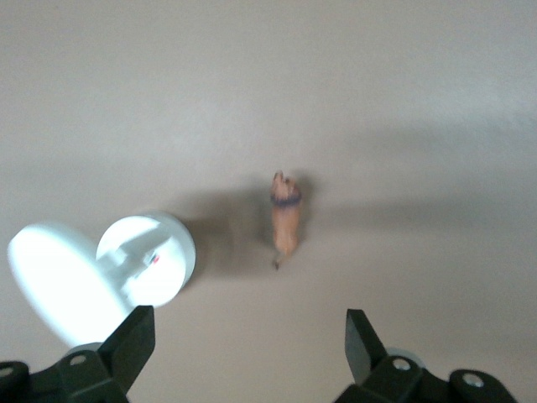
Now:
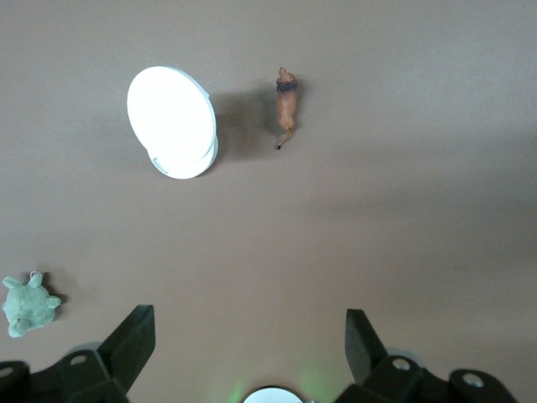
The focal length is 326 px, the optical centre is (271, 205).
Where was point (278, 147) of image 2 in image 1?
[277, 265]
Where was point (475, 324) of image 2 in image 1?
out of view
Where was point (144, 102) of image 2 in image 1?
[34, 271]
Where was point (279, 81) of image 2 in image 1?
[273, 195]
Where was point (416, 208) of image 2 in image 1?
[475, 354]
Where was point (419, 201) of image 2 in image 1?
[479, 344]
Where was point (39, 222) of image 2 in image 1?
out of view
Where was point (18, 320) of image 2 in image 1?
out of view
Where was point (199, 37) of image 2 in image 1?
[170, 118]
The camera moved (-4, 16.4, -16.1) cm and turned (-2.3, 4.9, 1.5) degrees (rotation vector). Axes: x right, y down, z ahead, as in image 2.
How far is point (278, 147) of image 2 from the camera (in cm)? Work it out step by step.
Same point in image 1: (277, 265)
Lens distortion: small
Without the rotation = (277, 265) rotated by (2.3, -4.9, -1.5) degrees = (251, 252)
Parallax in y = 252 - 147 = 105 px
Pixels from centre = 252 - 205 = 47 px
Depth = (focal length · move down - pixels from centre · move ahead) / parallax = (326 · 16.4 - 47 · (-16.1)) / 105 = (5346.4 - (-756.7)) / 105 = 6103.1 / 105 = 58.1 cm
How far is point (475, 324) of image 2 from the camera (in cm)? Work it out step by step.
Same point in image 1: out of view, so can't triangulate
Depth ≈ 66.4 cm
